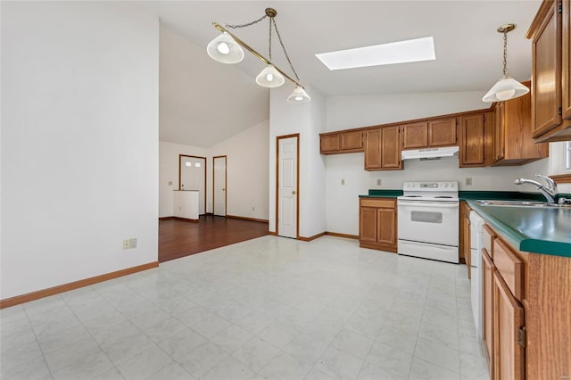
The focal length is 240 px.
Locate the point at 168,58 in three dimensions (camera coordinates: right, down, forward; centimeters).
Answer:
(-206, -231, 422)

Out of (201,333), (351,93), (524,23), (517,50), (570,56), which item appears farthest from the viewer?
(351,93)

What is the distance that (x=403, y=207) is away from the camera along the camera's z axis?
376cm

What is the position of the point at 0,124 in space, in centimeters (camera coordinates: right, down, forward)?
(-246, -57, 207)

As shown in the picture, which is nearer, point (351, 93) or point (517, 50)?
point (517, 50)

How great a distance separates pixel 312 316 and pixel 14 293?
266cm

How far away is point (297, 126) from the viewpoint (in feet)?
15.7

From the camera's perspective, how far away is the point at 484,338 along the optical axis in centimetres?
148

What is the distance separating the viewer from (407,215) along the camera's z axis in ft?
12.3

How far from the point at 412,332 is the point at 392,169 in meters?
2.97

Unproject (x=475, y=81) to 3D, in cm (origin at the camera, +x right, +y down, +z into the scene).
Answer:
(269, -154, 340)

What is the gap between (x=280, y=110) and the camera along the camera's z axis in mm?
5016

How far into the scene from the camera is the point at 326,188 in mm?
5223

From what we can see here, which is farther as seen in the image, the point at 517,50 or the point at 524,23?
the point at 517,50

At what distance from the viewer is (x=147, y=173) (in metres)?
3.04

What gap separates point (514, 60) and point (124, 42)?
448cm

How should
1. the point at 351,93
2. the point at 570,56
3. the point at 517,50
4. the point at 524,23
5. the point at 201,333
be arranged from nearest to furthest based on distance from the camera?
the point at 570,56 < the point at 201,333 < the point at 524,23 < the point at 517,50 < the point at 351,93

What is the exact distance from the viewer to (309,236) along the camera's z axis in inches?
185

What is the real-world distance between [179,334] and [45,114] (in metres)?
2.40

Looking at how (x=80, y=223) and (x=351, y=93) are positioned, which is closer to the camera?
(x=80, y=223)

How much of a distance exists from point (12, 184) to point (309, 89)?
13.8 feet

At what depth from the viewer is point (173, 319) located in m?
1.93

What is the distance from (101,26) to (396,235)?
4752mm
